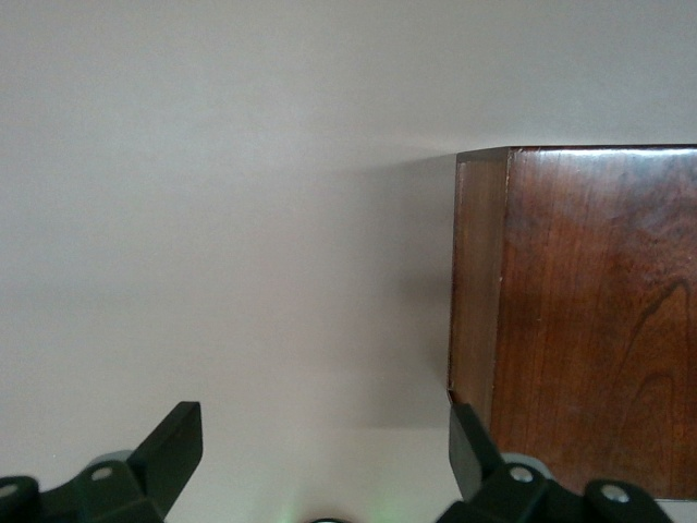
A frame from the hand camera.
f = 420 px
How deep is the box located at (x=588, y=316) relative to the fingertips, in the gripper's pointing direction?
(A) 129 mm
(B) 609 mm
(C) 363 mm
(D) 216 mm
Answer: D
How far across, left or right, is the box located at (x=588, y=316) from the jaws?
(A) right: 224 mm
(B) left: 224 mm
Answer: A
